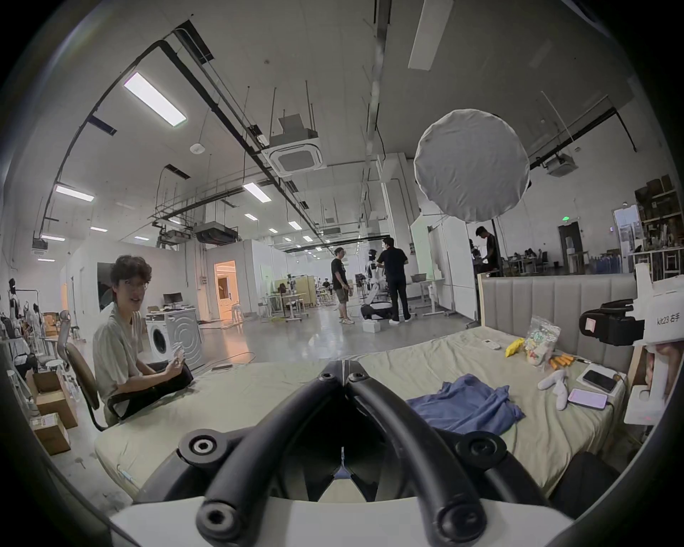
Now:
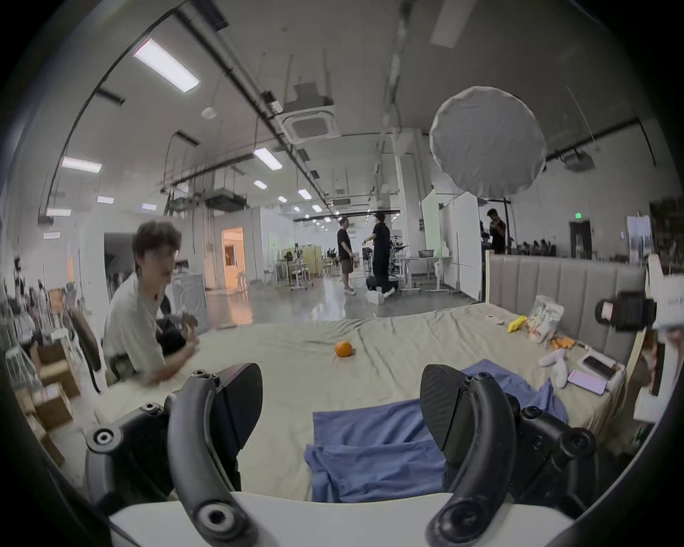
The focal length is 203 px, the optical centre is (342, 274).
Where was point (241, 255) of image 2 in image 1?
[234, 287]
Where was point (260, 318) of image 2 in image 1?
[256, 351]
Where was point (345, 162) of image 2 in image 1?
[333, 191]
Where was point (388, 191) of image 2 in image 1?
[377, 217]
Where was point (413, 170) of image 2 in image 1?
[399, 195]
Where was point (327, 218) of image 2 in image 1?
[318, 247]
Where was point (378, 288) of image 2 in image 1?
[374, 317]
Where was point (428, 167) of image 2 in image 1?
[414, 191]
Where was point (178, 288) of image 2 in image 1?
[172, 322]
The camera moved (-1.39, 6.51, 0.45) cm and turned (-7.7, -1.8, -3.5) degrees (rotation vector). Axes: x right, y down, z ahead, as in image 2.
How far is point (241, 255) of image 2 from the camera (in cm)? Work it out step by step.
Same point in image 1: (234, 287)
Lens distortion: too large to triangulate
Depth by eye ≈ 719.8 cm
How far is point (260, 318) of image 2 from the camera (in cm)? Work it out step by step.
Same point in image 1: (256, 351)
Lens distortion: too large to triangulate
Depth by eye ≈ 323.1 cm
